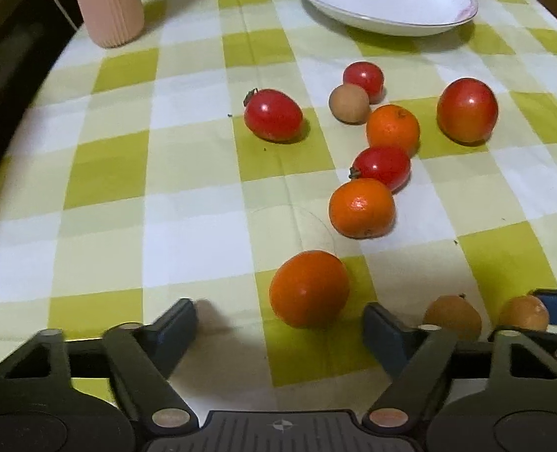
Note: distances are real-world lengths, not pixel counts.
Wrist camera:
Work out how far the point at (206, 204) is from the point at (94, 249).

about 0.068 m

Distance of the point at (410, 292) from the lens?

about 0.171 m

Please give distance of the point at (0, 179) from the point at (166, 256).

about 0.155 m

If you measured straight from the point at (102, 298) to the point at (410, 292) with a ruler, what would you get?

about 0.154 m

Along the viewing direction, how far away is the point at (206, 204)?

about 0.200 m

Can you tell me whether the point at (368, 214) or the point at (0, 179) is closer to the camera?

the point at (368, 214)

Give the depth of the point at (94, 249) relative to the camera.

about 0.184 m

